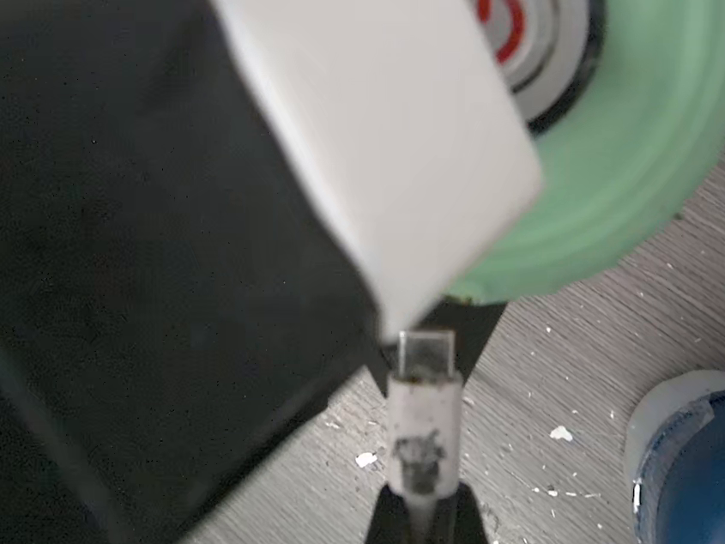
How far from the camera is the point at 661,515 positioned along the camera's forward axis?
0.209m

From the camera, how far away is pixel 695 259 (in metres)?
0.273

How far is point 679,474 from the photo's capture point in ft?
0.673

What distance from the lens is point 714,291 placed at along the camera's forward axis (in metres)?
0.272

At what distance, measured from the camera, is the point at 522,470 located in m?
0.307

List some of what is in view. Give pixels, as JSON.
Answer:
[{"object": "white charging cable plug", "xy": [424, 422]}]

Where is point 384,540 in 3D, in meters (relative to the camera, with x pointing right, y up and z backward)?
(0.004, -0.033, -0.084)

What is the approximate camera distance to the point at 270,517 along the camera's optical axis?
0.351 m

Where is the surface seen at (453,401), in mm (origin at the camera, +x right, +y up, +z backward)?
(13, -17, -85)

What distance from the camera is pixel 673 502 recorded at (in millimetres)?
203

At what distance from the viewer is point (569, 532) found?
0.992ft
